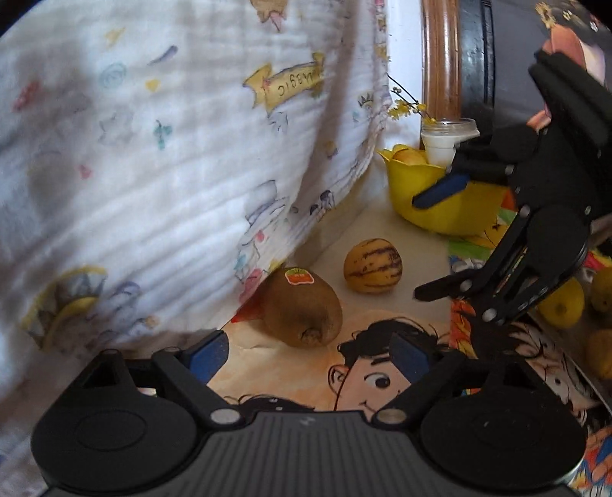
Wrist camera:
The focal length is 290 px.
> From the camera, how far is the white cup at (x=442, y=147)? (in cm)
It's about 30.9 centimetres away.
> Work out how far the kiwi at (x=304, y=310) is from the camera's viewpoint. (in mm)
About 175 millimetres from the camera.
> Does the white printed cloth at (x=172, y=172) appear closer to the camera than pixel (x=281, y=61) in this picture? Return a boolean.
True
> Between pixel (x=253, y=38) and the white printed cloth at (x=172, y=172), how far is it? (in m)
Roughly 0.063 metres in a straight line.
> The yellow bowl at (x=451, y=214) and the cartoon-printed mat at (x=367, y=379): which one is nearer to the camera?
The cartoon-printed mat is closest.
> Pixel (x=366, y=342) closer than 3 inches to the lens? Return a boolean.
False
